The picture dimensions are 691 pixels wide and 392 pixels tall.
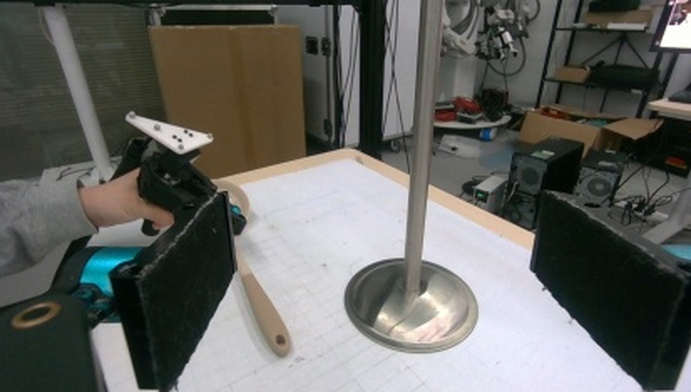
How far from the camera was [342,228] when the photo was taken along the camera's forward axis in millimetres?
553

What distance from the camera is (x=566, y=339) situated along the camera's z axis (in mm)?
358

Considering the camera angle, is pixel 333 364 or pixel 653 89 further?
pixel 653 89

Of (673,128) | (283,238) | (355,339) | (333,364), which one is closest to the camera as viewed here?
(333,364)

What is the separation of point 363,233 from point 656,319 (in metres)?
0.479

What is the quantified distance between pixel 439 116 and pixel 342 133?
5.306ft

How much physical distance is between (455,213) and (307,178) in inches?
11.63

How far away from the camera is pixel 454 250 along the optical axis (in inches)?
19.48

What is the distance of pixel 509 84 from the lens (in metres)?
3.528

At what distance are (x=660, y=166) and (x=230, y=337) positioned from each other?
2.970 m

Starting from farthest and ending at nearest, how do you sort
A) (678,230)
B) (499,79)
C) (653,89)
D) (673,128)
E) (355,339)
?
(499,79) > (653,89) > (673,128) > (678,230) > (355,339)

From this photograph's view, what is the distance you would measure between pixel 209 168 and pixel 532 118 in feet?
7.561

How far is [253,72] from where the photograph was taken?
6.709 feet

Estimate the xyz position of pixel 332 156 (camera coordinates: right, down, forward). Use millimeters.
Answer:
(-31, -90, 836)

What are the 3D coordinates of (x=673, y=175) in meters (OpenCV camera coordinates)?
(2.097, -0.134, 2.317)

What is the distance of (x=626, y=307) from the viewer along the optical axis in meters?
0.068

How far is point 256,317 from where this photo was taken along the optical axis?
1.214ft

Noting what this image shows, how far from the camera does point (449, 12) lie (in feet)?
9.908

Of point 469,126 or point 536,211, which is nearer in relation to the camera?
point 536,211

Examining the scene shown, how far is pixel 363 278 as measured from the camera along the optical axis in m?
0.439

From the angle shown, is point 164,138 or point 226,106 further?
point 226,106

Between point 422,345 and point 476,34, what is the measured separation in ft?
10.647

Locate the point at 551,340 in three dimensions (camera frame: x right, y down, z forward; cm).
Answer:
(20.2, 14.2, 35.6)
